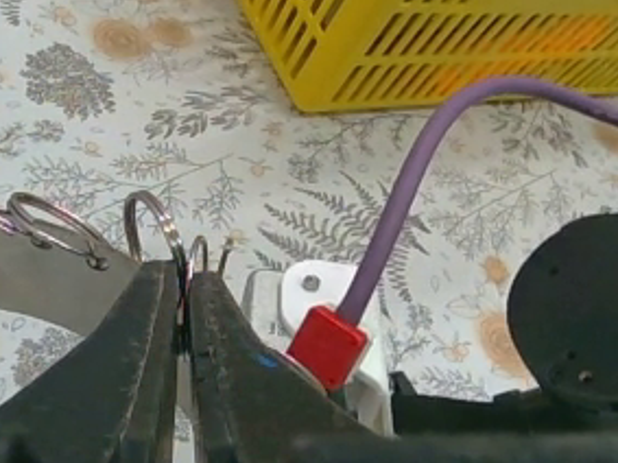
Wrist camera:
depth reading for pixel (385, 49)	54.3 centimeters
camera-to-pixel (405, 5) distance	50.5 centimeters
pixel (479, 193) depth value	62.8 centimeters
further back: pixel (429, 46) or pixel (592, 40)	pixel (592, 40)
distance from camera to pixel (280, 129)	57.3 centimeters
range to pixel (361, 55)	53.7 centimeters
